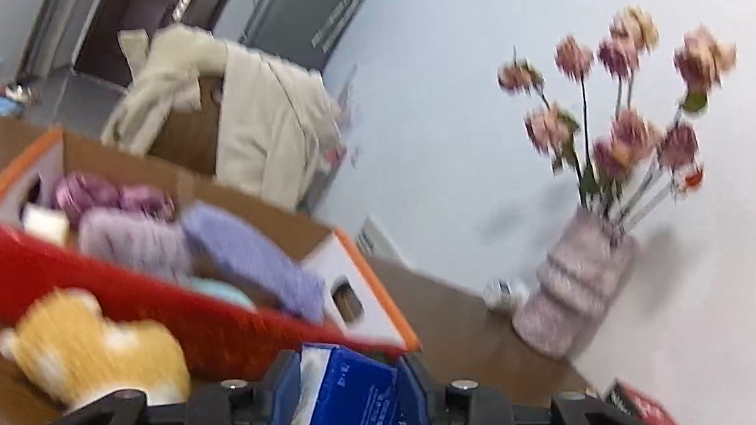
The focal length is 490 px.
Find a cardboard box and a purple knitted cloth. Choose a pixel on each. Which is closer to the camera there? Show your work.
Cardboard box: at (12, 268), depth ≈ 24.1 cm
Purple knitted cloth: at (235, 245), depth ≈ 38.9 cm
Depths: 24.1 < 38.9
Closer: cardboard box
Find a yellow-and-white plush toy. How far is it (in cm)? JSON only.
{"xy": [64, 345], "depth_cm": 22.1}
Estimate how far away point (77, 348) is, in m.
0.222
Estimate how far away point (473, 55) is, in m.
1.438
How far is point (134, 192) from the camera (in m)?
0.439
